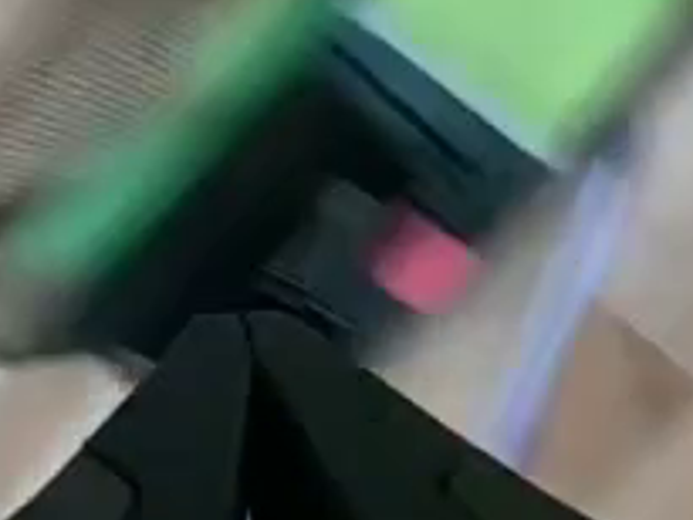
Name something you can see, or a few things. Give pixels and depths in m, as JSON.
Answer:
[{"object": "pink eraser", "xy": [420, 265], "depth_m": 0.300}]

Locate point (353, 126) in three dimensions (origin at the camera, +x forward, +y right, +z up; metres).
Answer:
(0.297, 0.001, 0.036)

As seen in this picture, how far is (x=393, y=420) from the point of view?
82mm

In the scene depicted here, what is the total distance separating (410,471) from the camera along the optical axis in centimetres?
7.4

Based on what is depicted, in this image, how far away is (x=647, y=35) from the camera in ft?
1.028

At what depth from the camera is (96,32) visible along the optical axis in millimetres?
355

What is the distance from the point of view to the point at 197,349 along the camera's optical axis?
0.095 metres

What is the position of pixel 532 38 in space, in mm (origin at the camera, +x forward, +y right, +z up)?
(314, 50, 62)

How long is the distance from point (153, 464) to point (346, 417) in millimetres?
16

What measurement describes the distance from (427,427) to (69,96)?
0.301m

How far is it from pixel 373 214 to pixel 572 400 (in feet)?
0.246

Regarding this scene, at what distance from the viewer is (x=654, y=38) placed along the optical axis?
314mm

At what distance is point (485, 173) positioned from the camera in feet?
1.009

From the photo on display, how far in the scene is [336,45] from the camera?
0.950ft

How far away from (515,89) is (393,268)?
6.1 centimetres

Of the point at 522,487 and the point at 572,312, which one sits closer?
the point at 522,487

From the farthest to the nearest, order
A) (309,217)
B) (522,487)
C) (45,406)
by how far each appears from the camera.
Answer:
(45,406) > (309,217) > (522,487)

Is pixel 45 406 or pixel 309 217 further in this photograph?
pixel 45 406
